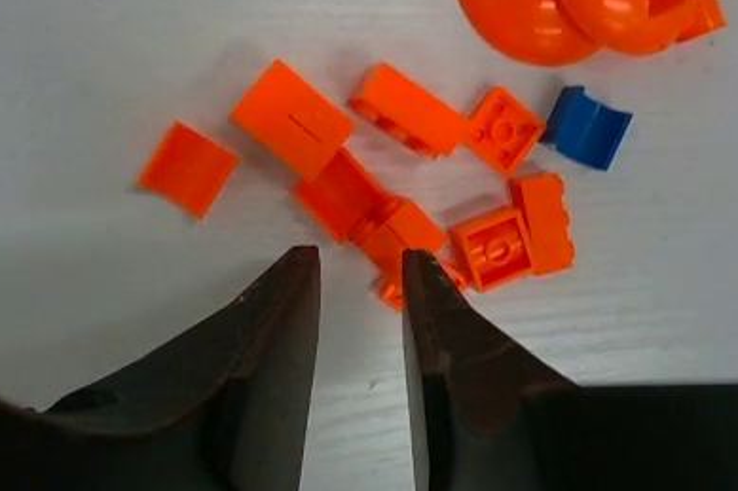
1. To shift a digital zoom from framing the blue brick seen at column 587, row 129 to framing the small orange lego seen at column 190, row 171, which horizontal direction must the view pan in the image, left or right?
Left.
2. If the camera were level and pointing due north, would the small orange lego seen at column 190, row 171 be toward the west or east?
West.
